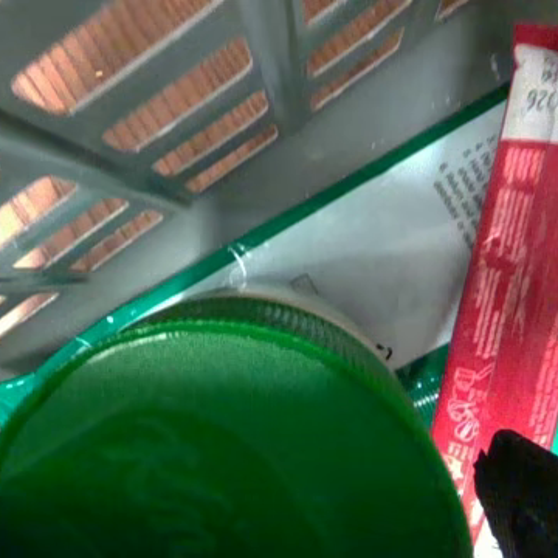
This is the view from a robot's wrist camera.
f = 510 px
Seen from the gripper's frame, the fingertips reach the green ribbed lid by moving 0 inches to the left, 1 inch up and 1 inch back.
